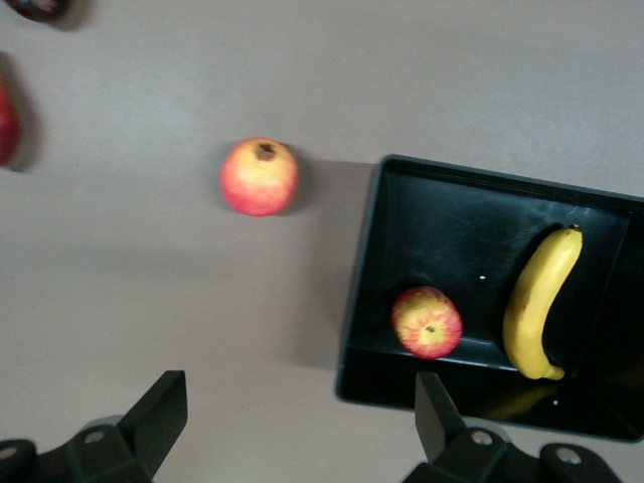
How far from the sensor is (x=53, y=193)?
0.440 metres

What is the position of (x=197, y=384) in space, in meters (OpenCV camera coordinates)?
(-0.163, 0.178, 0.497)

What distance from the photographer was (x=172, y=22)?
39.9 centimetres

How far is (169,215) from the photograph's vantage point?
1.461 ft

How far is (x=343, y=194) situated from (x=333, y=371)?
0.223m

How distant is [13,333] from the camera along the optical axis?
0.481 m

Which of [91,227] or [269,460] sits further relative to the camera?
[269,460]

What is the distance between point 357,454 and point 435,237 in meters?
0.309

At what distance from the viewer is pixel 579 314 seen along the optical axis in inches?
18.49

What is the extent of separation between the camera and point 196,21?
1.308ft

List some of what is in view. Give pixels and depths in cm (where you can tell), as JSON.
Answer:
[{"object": "apple", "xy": [427, 322], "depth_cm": 40.3}, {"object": "box", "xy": [366, 262]}, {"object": "banana", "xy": [538, 302], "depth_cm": 42.6}]

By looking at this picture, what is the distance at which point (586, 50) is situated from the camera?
1.326 feet

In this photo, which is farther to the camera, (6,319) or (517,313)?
(6,319)

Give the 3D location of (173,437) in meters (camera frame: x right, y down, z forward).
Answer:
(-0.055, 0.070, 0.141)

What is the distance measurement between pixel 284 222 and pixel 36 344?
351mm

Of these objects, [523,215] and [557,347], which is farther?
[557,347]

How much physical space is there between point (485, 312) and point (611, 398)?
0.158 meters

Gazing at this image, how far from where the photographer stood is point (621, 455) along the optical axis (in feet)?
1.708
